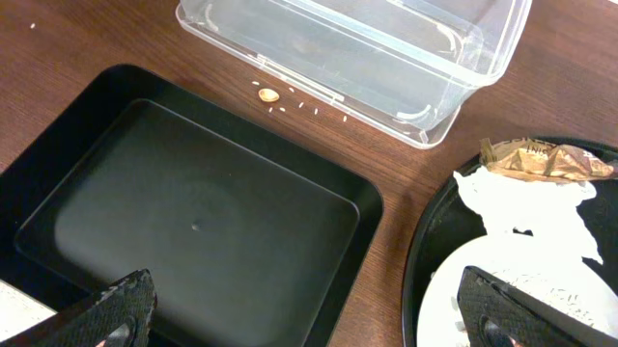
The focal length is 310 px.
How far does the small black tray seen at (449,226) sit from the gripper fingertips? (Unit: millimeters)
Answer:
233
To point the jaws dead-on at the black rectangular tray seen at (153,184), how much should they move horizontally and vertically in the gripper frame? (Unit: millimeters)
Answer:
left: 140, down: 59
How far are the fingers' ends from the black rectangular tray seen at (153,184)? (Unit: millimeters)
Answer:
233
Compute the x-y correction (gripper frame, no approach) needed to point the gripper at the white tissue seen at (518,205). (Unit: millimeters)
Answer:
right: 182, down: 72
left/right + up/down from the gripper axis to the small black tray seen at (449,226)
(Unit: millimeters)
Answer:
right: 129, down: 98
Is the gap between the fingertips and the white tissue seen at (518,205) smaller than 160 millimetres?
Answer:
No
